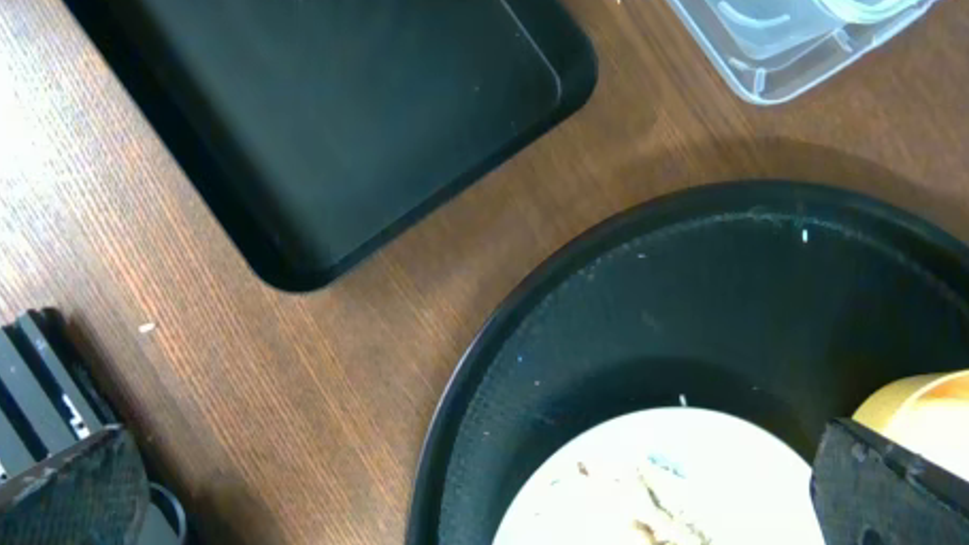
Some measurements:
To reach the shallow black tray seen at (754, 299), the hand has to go right.
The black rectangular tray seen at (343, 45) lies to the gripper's left.
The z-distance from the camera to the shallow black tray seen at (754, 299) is 36cm.
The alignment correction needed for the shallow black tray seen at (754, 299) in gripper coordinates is 14cm right and 13cm down.
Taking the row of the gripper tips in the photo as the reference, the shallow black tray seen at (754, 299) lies above it.
